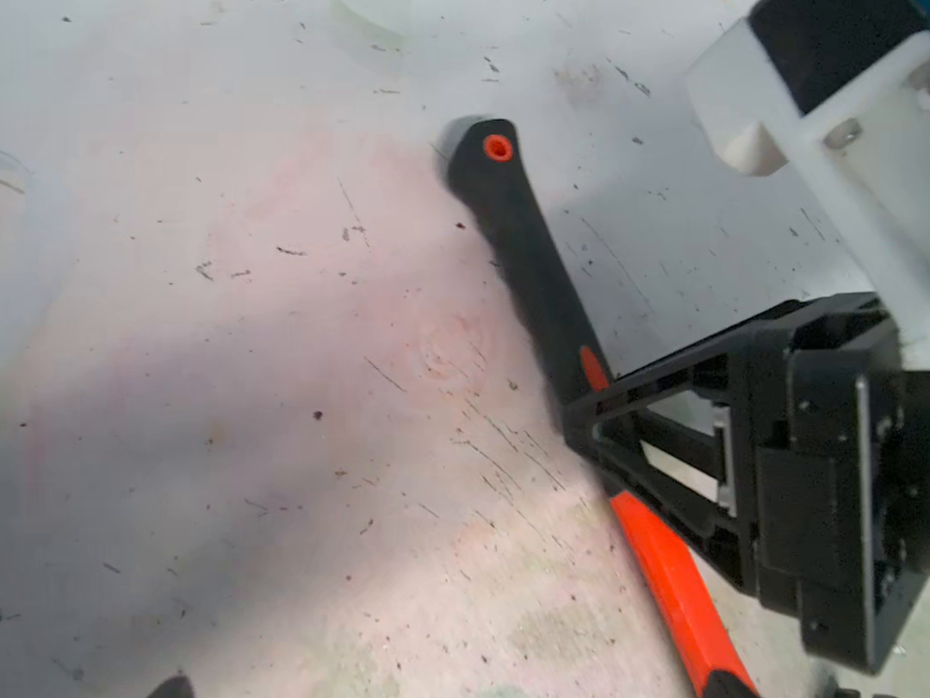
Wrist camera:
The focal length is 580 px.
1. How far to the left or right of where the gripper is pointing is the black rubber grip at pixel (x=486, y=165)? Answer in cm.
Right: 1.6 centimeters
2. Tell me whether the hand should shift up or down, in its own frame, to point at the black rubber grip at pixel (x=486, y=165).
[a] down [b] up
[b] up
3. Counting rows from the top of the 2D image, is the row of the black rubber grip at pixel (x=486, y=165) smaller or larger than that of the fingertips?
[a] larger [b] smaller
[b] smaller
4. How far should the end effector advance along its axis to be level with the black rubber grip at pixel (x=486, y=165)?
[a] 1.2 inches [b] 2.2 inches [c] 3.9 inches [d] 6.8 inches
[d] 6.8 inches
